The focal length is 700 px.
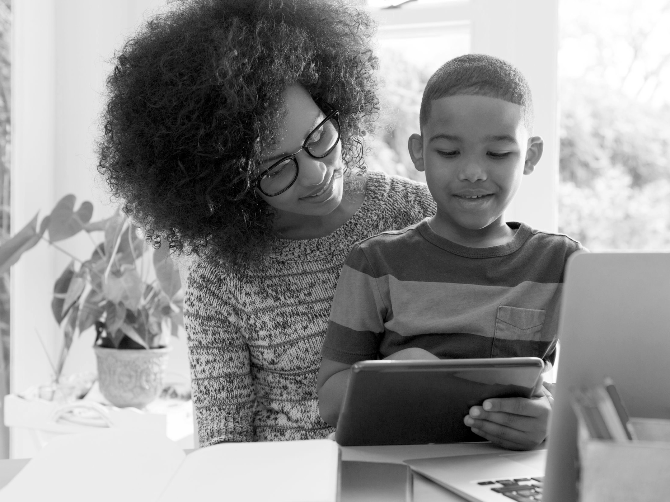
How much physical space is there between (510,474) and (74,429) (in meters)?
1.51

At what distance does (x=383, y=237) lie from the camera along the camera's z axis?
110 cm

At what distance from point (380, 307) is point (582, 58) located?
2.35 meters

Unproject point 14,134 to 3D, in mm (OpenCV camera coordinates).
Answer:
(-1014, -369, 2211)

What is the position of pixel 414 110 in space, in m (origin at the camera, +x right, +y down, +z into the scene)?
(0.27, -0.47, 2.35)

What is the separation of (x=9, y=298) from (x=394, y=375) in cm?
194

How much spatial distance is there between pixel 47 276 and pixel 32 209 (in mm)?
223

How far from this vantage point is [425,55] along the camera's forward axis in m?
2.16

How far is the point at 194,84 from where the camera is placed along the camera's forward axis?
1056mm

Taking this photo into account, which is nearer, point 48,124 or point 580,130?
point 48,124

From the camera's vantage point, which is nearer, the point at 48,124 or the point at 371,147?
the point at 371,147

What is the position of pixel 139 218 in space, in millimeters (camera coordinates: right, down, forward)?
(-343, -56, 1226)

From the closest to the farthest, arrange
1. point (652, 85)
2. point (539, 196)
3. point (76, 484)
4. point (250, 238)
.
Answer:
point (76, 484) → point (250, 238) → point (539, 196) → point (652, 85)

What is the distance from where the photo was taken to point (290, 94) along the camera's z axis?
1112mm

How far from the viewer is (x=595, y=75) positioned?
3.05 meters

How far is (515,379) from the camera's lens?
0.71 meters

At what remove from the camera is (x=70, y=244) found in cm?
227

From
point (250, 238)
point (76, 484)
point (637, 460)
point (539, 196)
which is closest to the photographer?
point (637, 460)

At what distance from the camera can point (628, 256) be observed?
0.48 metres

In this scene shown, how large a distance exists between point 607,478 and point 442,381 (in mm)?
253

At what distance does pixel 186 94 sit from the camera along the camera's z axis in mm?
1049

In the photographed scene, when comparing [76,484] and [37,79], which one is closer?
[76,484]

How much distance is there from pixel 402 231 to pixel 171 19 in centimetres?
53
